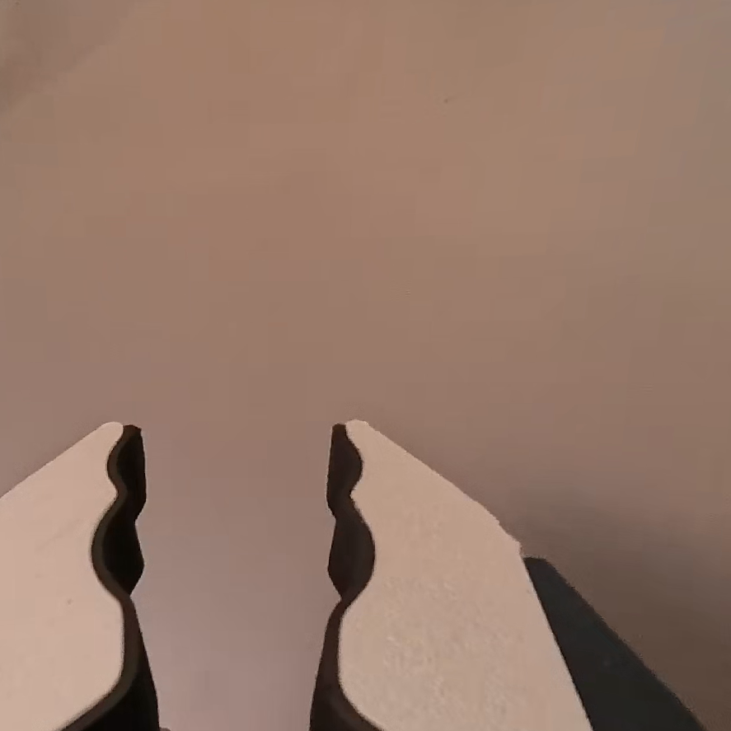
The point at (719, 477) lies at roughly eighteen centimetres from the camera.
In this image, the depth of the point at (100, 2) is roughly thirty-seven centimetres.
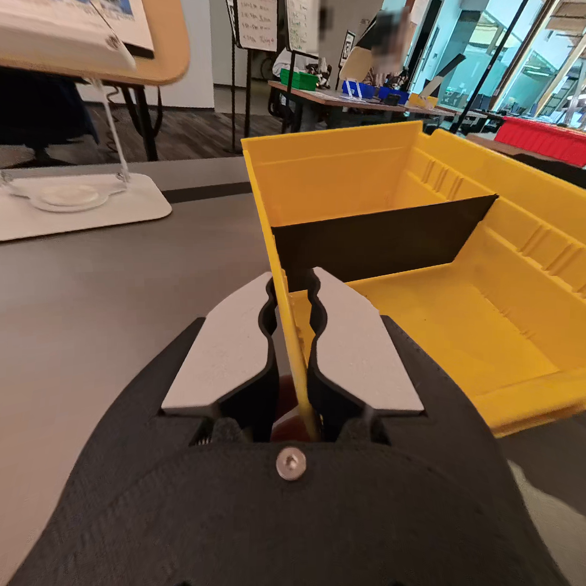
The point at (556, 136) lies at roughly one hundred thirteen centimetres from the camera.
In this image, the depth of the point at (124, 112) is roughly three hundred twenty-eight centimetres.
